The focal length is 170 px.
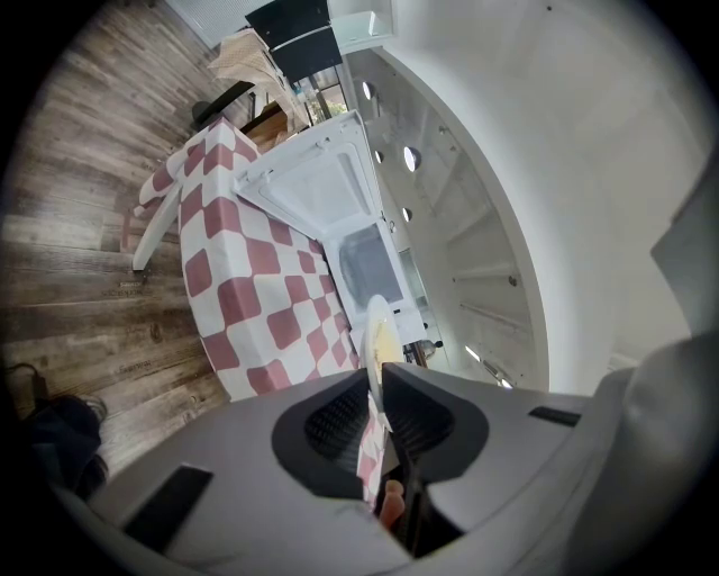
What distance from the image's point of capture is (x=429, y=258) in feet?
16.16

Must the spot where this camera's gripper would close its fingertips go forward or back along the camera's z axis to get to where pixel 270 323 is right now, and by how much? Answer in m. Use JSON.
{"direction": "forward", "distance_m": 0.146}

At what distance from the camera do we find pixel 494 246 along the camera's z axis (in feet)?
9.30

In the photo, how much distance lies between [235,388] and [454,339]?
18.334 ft

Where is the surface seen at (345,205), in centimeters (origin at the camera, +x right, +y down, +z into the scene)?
(-6.6, -21.1, 42.8)

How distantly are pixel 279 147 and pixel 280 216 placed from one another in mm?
170

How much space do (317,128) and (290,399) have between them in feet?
1.04

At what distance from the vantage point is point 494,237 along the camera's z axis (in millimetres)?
2732

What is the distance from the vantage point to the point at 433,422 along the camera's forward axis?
60mm

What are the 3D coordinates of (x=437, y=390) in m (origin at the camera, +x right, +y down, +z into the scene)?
(0.031, 0.049, 0.067)

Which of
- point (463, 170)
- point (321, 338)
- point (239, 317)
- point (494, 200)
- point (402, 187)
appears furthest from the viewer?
point (402, 187)

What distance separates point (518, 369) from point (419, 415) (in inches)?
183.00

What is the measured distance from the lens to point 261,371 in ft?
0.70

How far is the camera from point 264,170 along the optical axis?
21.7 cm

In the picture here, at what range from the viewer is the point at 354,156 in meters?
0.26

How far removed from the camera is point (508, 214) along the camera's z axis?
1.19 m

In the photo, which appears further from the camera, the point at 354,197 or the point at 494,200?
the point at 494,200

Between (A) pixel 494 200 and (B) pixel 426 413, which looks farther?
(A) pixel 494 200

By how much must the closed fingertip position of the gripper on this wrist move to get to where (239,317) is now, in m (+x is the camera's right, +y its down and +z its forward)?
(-0.198, -0.004, 0.101)

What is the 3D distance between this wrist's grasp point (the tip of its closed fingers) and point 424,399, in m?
0.05

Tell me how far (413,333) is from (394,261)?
0.788 feet

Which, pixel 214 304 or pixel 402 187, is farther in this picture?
pixel 402 187

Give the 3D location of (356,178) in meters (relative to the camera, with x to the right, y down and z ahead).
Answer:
(-0.028, -0.226, 0.328)

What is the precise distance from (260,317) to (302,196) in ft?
0.85

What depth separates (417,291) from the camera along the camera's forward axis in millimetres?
5170

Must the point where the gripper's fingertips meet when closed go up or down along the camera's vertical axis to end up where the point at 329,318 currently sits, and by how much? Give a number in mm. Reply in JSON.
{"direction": "down", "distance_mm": 49}

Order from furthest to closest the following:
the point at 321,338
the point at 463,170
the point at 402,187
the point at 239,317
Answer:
1. the point at 402,187
2. the point at 463,170
3. the point at 321,338
4. the point at 239,317
